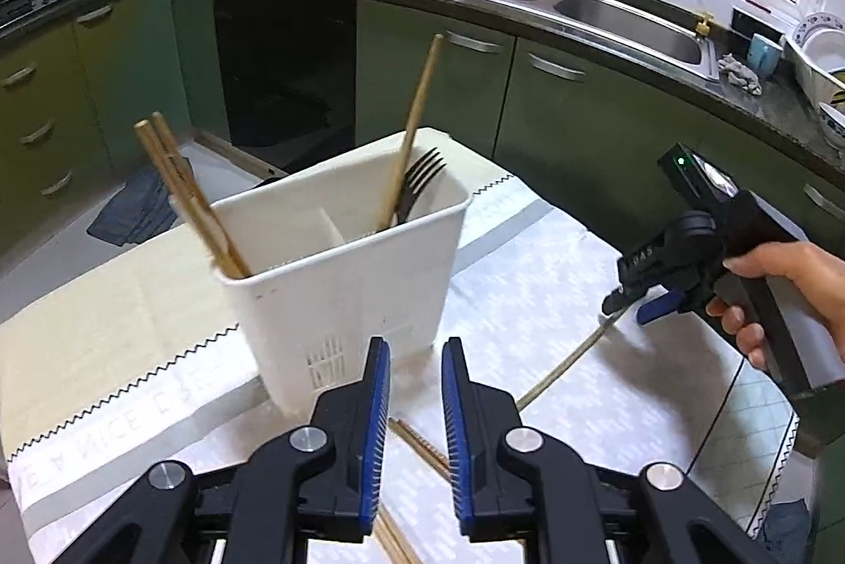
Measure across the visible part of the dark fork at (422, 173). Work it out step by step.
Physical size: about 4.4 cm
Opposite edges: (397, 208), (437, 153)
Size in the image = sqrt((437 - 397)^2 + (208 - 153)^2) = 68 px
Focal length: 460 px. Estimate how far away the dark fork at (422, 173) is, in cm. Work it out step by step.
Depth = focal length * physical size / size in the image = 460 * 4.4 / 68 = 29.8 cm
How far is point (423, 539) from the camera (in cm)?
25.5
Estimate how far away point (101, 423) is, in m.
0.280
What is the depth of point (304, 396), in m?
0.302
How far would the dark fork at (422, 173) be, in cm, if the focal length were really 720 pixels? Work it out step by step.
Depth = focal length * physical size / size in the image = 720 * 4.4 / 68 = 46.6 cm
